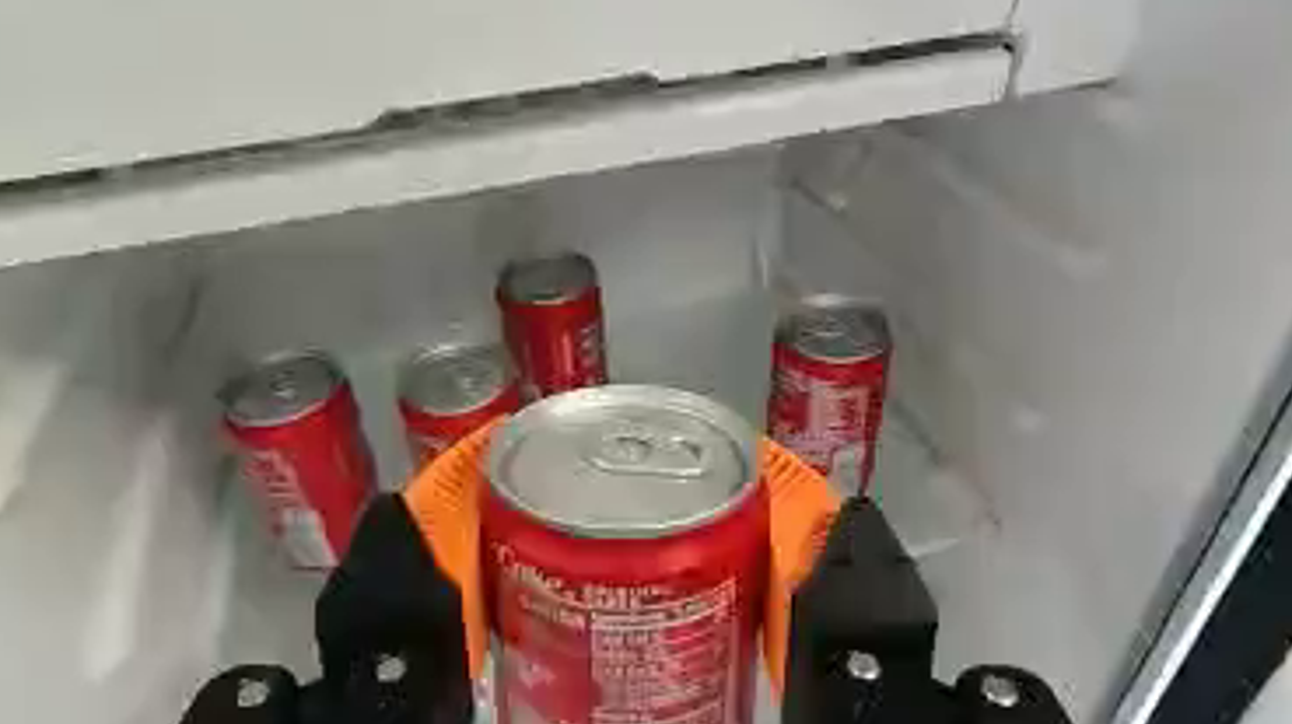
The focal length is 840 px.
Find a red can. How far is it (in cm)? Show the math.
Pixel: (621, 512)
Opposite edges: (498, 655), (751, 655)
Size in pixels = 751 - 498 = 253 px
Real size ≈ 4.7 cm
Depth = focal length · real size / size in pixels = 840 · 4.7 / 253 = 15.6 cm
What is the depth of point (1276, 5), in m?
0.244
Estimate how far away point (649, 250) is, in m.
0.597
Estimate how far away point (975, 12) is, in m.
0.269
